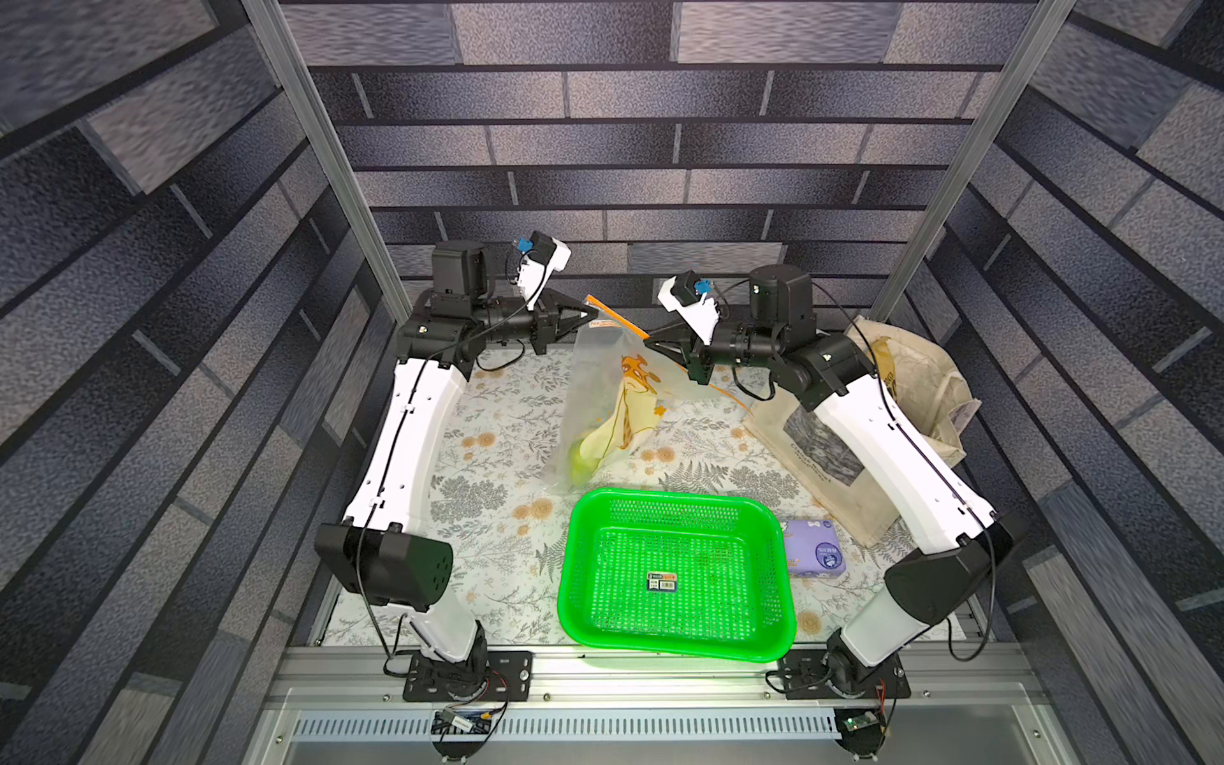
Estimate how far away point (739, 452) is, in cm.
103.4
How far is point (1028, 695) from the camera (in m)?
0.737
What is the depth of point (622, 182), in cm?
93.9
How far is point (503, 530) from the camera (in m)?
0.918
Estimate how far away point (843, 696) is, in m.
0.728
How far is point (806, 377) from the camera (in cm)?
50.3
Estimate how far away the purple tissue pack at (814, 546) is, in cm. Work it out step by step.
Edges: (814, 519), (814, 574)
Real span ≈ 9.6 cm
Span in pixels = 574 − 519 = 55 px
Focal length ≈ 460 px
Depth = focal length × real span / span in pixels = 460 × 9.6 / 55 = 80.3 cm
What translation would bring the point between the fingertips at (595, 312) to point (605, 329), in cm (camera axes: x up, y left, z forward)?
-2.4, -1.3, 1.5
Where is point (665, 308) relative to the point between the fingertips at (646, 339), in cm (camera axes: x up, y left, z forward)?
2.8, -1.8, -9.6
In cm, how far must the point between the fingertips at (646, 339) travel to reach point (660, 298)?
11.0
